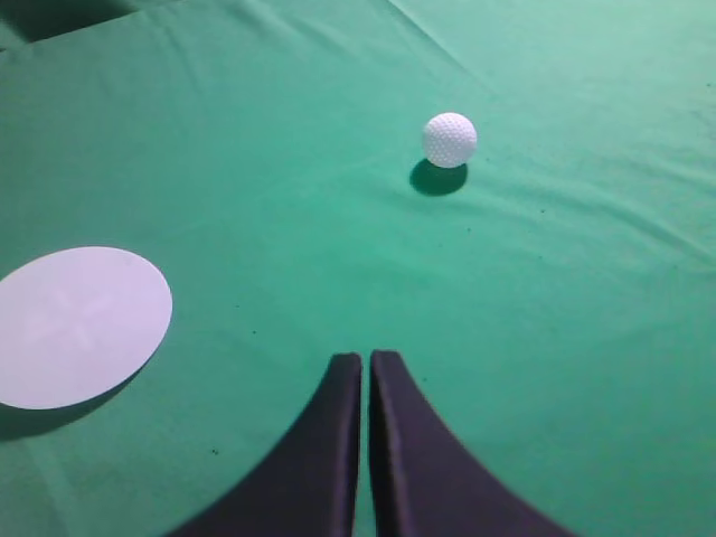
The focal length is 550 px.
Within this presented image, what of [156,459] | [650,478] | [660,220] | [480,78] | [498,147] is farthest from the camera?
[480,78]

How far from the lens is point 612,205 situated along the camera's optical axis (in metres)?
0.376

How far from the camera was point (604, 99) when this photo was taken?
0.450m

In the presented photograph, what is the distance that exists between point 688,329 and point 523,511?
0.298 metres

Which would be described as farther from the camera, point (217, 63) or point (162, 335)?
point (217, 63)

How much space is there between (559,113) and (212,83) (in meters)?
0.309

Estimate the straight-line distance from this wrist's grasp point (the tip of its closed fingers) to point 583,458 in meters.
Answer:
0.199

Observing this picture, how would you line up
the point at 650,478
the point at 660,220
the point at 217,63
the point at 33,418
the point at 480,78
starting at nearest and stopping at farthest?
the point at 650,478 → the point at 33,418 → the point at 660,220 → the point at 480,78 → the point at 217,63

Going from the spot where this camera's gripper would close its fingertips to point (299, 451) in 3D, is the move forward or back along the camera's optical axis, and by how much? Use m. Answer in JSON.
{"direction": "back", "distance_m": 0.042}

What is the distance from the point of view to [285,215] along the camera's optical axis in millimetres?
397

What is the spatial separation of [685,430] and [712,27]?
0.402 m

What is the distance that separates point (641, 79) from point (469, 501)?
0.485 metres

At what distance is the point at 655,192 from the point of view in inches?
14.94

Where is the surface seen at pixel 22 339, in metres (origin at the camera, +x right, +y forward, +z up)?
(-0.201, 0.334, -0.054)

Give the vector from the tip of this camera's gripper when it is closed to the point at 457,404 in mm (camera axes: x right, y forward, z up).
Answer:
(51, 175, -51)

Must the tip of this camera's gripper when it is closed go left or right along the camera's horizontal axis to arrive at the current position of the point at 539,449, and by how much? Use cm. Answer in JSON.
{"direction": "right", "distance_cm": 8.8}

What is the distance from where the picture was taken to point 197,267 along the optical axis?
0.372 m

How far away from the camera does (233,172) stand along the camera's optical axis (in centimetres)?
43.1

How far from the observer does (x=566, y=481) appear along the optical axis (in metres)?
0.266

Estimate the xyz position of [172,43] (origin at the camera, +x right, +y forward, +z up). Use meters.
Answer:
(-0.190, 0.567, 0.212)

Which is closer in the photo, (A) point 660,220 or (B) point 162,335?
(B) point 162,335

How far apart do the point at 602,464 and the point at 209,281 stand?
0.250 meters

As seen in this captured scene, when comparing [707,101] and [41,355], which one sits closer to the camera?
[41,355]

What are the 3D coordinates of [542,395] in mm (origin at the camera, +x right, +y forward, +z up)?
(98, 295, -77)

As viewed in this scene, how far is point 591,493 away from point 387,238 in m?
0.189

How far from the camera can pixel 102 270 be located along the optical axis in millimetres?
368

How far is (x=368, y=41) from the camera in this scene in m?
0.538
